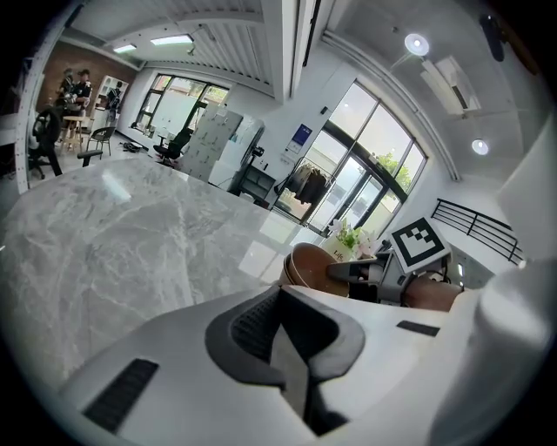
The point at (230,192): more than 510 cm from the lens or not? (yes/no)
no
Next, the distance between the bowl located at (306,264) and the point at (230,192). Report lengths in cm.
Close to 282.2 cm.
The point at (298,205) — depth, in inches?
Roughly 145.2 in from the viewpoint.
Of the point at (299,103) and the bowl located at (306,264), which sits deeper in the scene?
The point at (299,103) is the farther one.
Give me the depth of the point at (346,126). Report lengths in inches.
Roughly 110.1 in from the viewpoint.
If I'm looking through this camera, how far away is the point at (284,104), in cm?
246.0 cm, roughly.
